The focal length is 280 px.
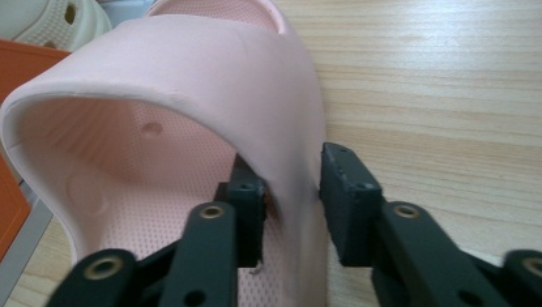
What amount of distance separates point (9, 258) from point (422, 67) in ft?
0.78

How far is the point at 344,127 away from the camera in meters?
0.14

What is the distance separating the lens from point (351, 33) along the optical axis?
168 mm

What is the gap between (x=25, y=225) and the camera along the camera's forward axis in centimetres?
15.4

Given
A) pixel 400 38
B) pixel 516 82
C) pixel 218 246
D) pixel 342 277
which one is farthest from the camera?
pixel 400 38

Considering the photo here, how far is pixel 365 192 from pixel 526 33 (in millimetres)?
139

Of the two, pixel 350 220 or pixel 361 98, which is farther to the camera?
pixel 361 98

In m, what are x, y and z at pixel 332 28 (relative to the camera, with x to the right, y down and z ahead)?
(0.038, -0.077, 0.175)

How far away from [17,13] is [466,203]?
254 mm

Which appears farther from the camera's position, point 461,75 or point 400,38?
point 400,38

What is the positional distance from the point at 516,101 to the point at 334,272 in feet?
0.36

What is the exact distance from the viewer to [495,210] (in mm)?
107

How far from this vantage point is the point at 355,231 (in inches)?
2.90

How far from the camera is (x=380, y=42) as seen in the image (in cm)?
15.9

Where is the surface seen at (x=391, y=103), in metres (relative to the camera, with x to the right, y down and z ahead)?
(0.059, -0.025, 0.140)

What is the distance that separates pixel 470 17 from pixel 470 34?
0.041 feet

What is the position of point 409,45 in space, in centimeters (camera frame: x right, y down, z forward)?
(7.5, -5.9, 15.3)

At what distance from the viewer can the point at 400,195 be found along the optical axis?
11.9 centimetres

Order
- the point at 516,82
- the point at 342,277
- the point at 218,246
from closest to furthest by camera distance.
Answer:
the point at 218,246 < the point at 342,277 < the point at 516,82

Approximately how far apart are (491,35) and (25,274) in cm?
27.4

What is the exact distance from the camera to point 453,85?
135 millimetres

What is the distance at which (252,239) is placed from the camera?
0.07 m

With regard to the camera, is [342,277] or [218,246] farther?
[342,277]
